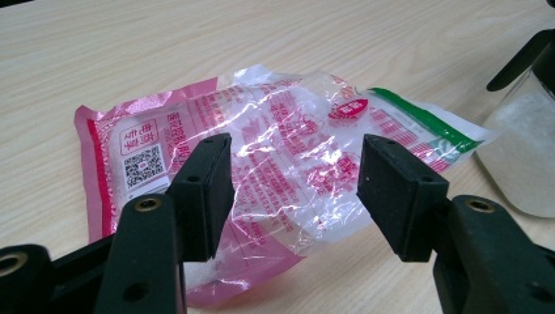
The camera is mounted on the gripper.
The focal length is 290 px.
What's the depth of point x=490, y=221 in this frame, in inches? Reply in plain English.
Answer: Looking through the camera, point x=490, y=221 is about 2.6 inches away.
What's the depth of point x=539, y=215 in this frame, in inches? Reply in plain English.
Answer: Looking through the camera, point x=539, y=215 is about 7.0 inches away.
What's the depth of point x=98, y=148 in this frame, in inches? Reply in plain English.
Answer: Looking through the camera, point x=98, y=148 is about 7.2 inches away.
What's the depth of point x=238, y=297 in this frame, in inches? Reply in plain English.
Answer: Looking through the camera, point x=238, y=297 is about 5.8 inches away.
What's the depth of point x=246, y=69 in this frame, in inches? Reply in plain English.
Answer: Looking through the camera, point x=246, y=69 is about 9.1 inches away.
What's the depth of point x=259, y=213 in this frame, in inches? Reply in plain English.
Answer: Looking through the camera, point x=259, y=213 is about 6.2 inches away.
